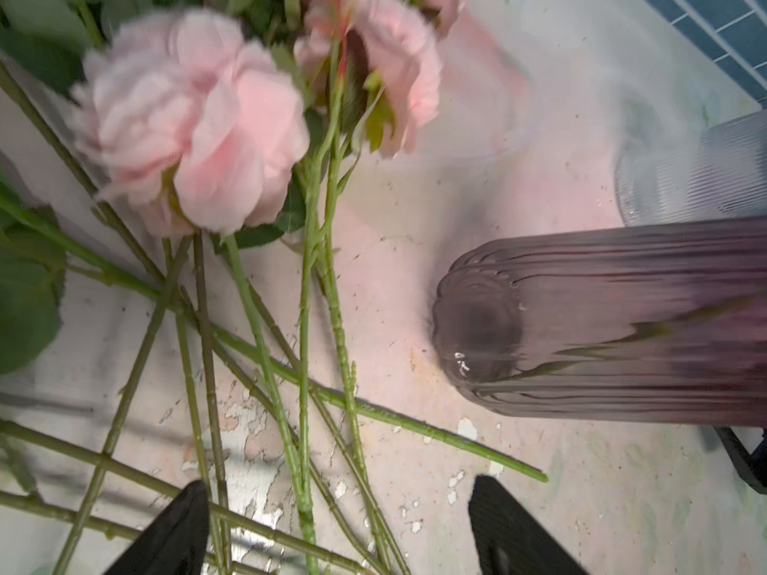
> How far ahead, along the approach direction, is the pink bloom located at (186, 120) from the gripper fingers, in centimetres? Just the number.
5.1
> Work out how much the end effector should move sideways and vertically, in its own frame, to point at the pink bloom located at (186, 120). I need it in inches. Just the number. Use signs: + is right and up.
-1.8, 3.2
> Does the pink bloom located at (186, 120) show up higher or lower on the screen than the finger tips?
higher
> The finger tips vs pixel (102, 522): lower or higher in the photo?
higher
